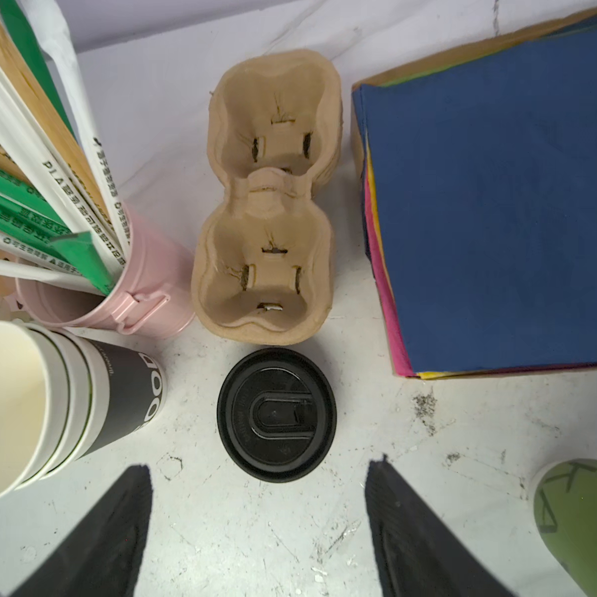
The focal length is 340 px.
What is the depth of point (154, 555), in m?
0.285
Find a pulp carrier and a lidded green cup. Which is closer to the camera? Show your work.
Pulp carrier: pixel (268, 207), depth ≈ 25.5 cm
Lidded green cup: pixel (589, 521), depth ≈ 16.4 cm
Compare the depths: 16.4 < 25.5
Answer: lidded green cup
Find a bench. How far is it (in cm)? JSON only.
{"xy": [455, 439], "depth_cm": 24.4}
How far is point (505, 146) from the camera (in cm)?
22.4
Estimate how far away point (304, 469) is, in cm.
23.9
